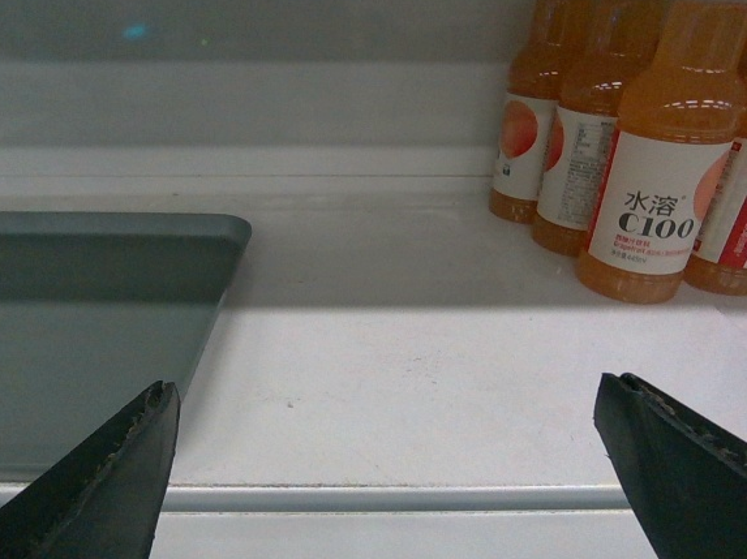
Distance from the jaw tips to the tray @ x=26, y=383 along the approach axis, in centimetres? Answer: 12.8
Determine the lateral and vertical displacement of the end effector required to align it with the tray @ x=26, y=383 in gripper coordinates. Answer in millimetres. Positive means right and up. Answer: (-175, -116)
